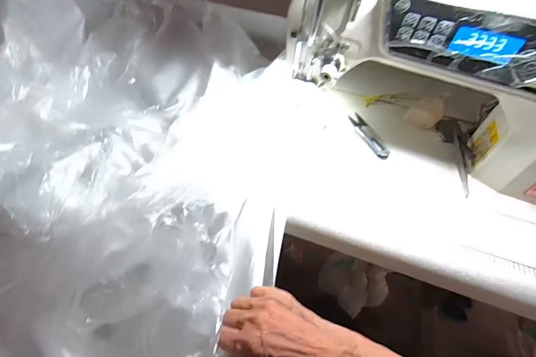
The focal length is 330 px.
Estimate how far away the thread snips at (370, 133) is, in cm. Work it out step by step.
Endpoints: (350, 115), (387, 158)
Real size ≈ 8.4 cm
Size in pixels = √((387 − 350)² + (158 − 115)²) = 57 px
Depth = focal length × real size / size in pixels = 330 × 8.4 / 57 = 48.6 cm
